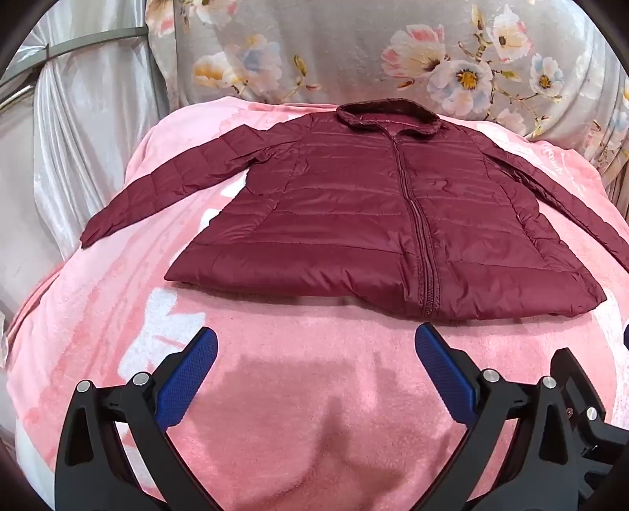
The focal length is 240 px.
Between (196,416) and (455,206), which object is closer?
(196,416)

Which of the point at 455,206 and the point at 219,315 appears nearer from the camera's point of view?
the point at 219,315

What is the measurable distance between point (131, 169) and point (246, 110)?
349mm

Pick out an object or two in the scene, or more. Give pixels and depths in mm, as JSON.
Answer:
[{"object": "maroon quilted jacket", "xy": [373, 219], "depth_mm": 238}, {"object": "pink blanket", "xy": [274, 393], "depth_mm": 156}]

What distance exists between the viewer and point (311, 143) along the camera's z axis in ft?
1.436

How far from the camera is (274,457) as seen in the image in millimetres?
120

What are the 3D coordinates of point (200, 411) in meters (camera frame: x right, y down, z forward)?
(-0.089, 0.123, 0.144)

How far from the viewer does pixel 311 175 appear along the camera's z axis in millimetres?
349

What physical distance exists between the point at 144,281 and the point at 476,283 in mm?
352

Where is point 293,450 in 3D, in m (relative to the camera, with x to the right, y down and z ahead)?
(-0.015, 0.133, 0.124)

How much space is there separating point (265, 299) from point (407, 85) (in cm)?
65.1

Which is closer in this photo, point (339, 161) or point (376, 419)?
point (376, 419)

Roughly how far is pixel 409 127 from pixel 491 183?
246 millimetres

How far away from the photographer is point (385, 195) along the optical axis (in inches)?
11.32

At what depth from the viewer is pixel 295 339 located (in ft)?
0.614

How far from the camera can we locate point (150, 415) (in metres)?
0.046

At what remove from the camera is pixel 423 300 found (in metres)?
0.169

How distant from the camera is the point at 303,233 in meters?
0.232
